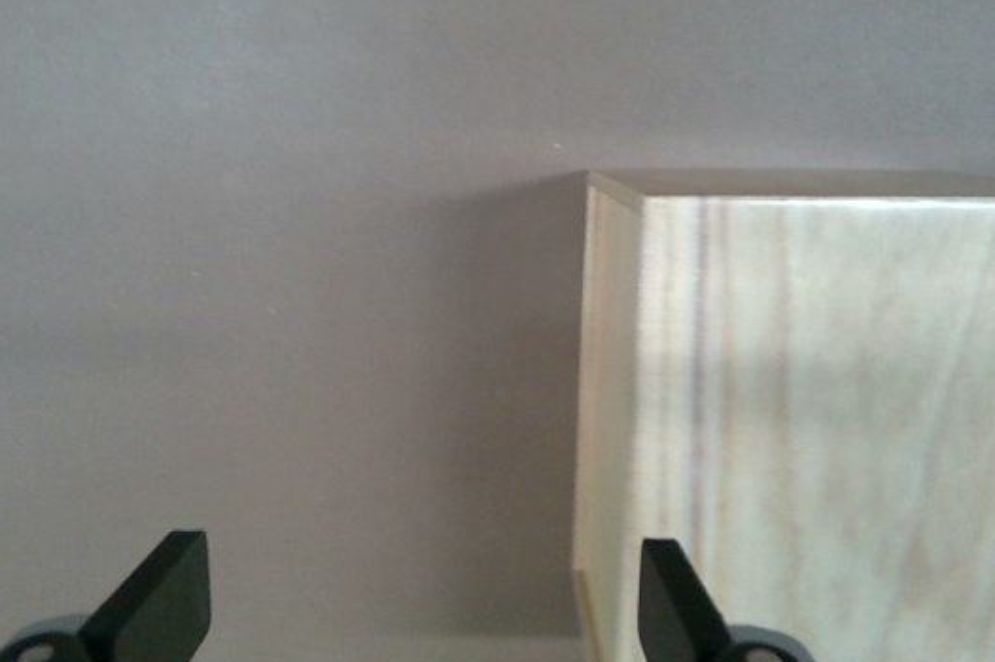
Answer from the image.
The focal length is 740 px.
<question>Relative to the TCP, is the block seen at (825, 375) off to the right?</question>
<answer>yep</answer>
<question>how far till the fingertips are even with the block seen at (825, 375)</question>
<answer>20.6 centimetres</answer>
